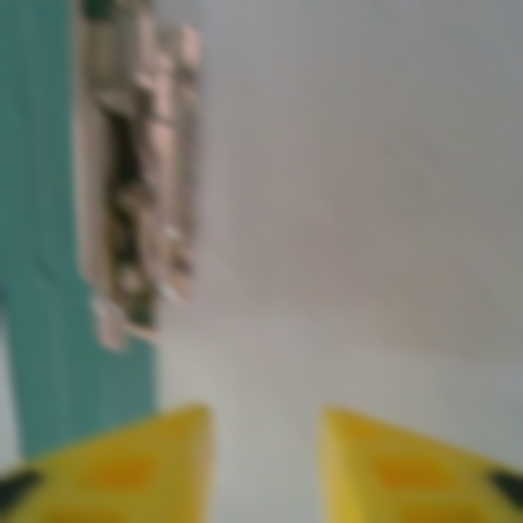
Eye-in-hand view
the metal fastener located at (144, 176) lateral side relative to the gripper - left
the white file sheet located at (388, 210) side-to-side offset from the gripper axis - right 0.029 metres
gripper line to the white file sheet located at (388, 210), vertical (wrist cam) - up 0.038 metres
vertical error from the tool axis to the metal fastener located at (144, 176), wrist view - up 0.042 metres
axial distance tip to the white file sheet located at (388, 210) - 0.031 metres
